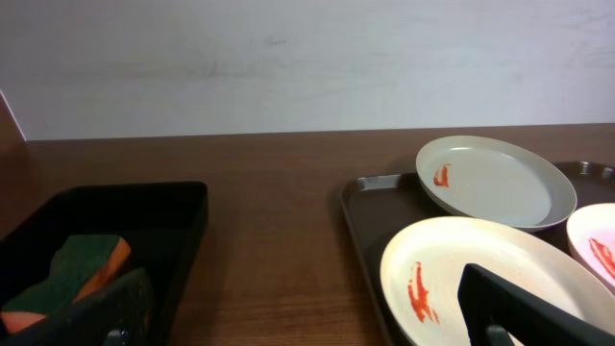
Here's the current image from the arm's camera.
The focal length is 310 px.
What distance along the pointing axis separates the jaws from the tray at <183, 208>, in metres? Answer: Still 0.258 metres.
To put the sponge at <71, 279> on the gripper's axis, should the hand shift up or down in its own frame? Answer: It's down.
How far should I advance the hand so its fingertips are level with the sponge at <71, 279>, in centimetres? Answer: I'd say 13.4 centimetres.
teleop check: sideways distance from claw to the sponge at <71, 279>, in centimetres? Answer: About 21.1 centimetres left, I think.
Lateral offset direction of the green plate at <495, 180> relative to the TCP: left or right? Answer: Right!
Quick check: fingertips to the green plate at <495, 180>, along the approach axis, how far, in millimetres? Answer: 310 millimetres.
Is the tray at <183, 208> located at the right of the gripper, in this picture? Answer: no
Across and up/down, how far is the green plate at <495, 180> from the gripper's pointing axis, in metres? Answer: You'd move 0.257 metres right and 0.123 metres down.
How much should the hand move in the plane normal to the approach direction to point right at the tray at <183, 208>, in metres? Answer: Shift 0.156 metres left and 0.136 metres down.
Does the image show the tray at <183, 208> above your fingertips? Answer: Yes.
